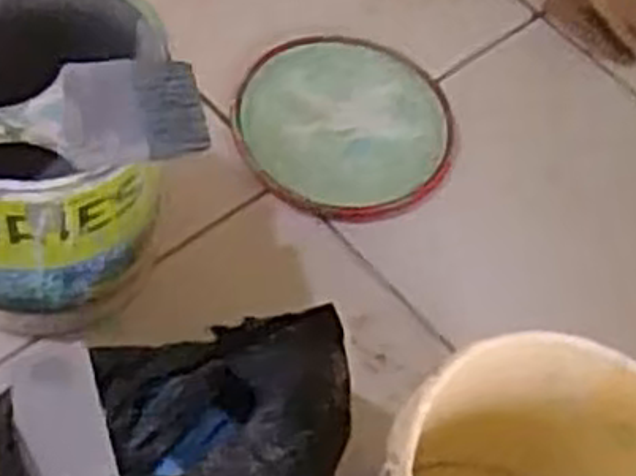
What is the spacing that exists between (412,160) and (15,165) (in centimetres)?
37.5

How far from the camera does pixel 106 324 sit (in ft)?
2.675

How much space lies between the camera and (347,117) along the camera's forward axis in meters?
0.933

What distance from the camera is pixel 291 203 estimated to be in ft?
2.886

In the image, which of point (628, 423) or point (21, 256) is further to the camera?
point (21, 256)

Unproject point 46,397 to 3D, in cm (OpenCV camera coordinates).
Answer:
(-16.9, 10.0, 68.4)

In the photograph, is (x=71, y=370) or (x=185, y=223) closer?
(x=71, y=370)

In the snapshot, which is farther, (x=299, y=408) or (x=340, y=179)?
(x=340, y=179)

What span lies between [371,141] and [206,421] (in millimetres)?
348

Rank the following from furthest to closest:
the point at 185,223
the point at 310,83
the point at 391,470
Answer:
1. the point at 310,83
2. the point at 185,223
3. the point at 391,470

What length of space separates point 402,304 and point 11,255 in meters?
0.300

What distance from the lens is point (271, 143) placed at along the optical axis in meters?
0.912

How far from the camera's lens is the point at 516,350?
0.618 meters

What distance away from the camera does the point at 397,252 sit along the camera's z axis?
0.896 metres

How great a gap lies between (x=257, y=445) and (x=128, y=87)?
22.6cm

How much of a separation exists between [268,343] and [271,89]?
0.340m

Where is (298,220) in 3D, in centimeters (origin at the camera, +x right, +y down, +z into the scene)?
(-1.6, -1.4, 87.5)

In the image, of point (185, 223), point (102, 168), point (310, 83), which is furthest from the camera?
point (310, 83)

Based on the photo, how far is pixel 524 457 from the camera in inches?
28.02

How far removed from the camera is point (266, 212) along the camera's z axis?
87.4cm

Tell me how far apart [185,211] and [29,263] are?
0.191 metres

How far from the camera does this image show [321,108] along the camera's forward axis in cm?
93.7

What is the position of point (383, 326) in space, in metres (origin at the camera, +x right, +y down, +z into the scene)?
(0.048, 0.065, 0.831)
